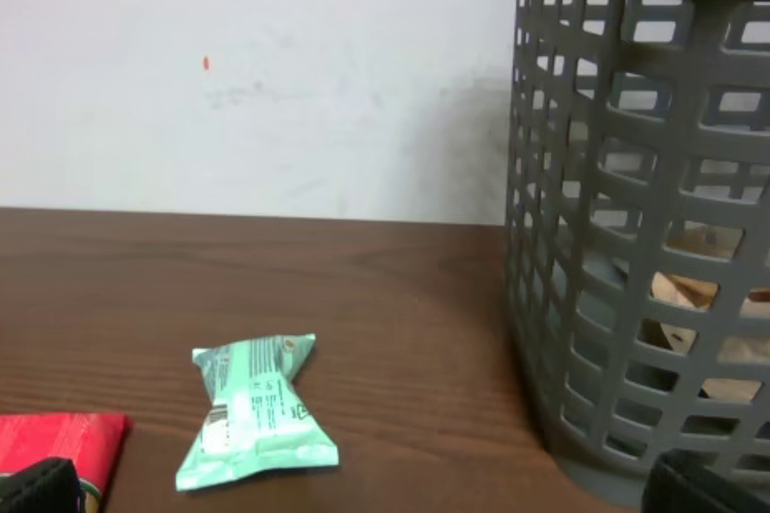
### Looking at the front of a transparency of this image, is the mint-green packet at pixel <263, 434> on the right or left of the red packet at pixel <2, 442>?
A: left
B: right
B

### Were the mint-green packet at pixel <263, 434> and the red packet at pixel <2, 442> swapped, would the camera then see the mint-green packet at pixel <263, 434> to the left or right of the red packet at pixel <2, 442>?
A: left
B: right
A

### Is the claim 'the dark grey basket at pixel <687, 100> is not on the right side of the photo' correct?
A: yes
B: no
B

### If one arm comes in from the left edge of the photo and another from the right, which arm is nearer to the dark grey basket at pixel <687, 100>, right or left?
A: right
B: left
A

